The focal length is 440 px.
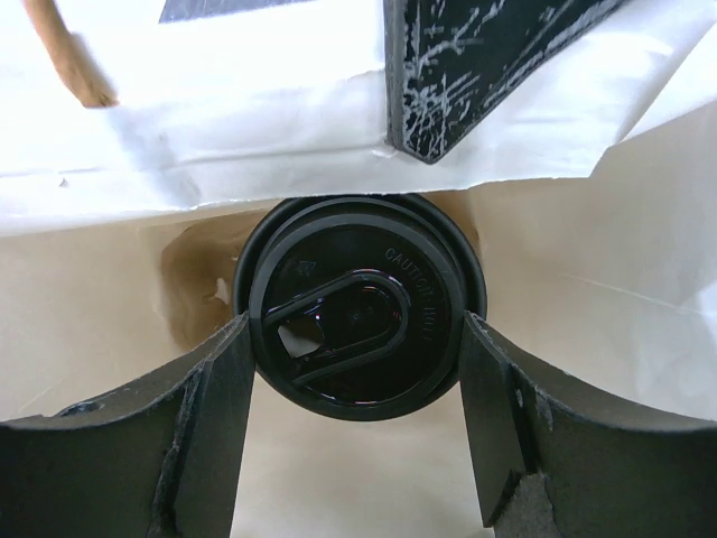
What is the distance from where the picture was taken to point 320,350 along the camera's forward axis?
14.6 cm

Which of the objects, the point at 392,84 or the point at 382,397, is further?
the point at 382,397

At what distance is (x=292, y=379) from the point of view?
14.3 centimetres

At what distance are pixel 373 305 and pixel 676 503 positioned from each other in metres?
0.101

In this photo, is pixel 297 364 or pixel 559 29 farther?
pixel 297 364

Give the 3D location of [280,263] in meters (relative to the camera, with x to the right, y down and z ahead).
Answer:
(-0.027, -0.002, 0.138)

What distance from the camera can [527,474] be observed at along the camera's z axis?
8.3cm

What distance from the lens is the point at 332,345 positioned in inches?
5.73

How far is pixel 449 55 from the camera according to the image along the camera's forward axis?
7.9 cm

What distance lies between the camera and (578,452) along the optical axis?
2.50 inches

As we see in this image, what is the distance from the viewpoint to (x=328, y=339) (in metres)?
0.145

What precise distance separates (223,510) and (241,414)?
2.3 centimetres

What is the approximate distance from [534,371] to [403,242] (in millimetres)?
57

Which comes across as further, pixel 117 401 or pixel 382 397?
pixel 382 397

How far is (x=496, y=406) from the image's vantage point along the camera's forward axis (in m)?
0.102

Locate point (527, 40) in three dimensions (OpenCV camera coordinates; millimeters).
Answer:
(30, -42, 79)

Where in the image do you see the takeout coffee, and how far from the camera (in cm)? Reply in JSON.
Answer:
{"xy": [361, 287], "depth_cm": 14.0}

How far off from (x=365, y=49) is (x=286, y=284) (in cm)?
7.9
